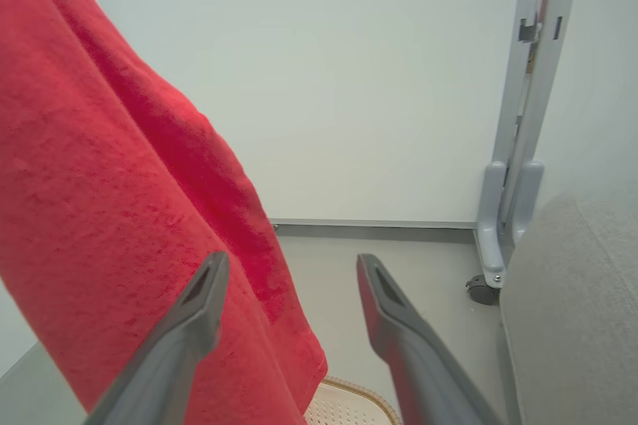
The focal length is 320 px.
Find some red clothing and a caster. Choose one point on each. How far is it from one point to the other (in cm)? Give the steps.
Red clothing: pixel (104, 188), depth ≈ 11.0 cm
Caster: pixel (483, 293), depth ≈ 66.5 cm
Difference in the image plane ≈ 50.4 cm
Depth difference = 66.5 − 11.0 = 55.5 cm
Straight-line distance = √(difference in the image plane² + depth difference²) = √(50.4² + 55.5²) = 75.0 cm
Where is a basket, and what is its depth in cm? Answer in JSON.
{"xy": [351, 419], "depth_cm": 46.6}
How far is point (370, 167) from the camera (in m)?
0.78
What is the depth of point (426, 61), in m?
0.62
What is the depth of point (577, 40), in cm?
52.1
